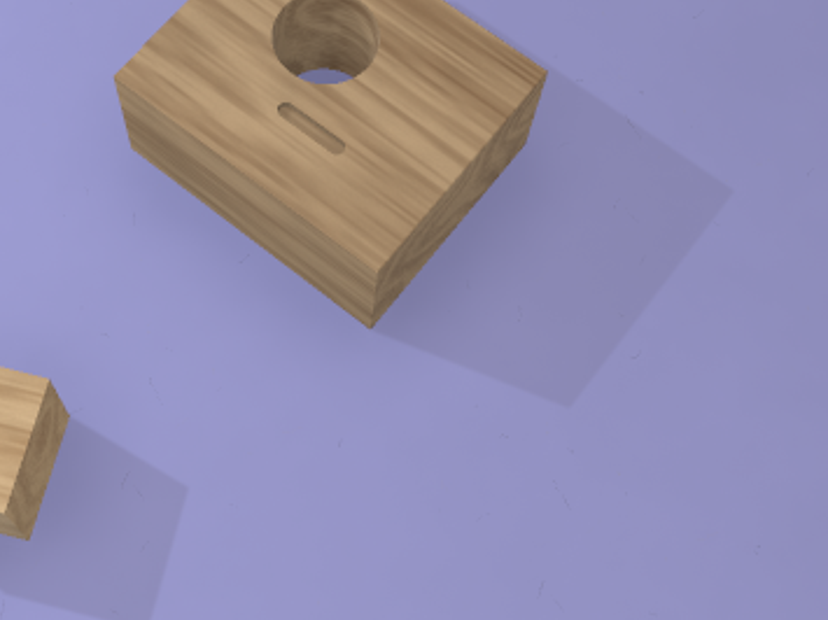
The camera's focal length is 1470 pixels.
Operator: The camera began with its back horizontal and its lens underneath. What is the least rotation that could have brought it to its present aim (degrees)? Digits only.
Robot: 20
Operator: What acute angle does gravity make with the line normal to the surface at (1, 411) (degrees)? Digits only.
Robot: 0
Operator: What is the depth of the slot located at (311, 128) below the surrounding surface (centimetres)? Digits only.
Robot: 0.4
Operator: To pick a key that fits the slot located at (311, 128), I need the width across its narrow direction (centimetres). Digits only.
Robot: 0.7
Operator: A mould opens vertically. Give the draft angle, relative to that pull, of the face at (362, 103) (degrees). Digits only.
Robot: 90
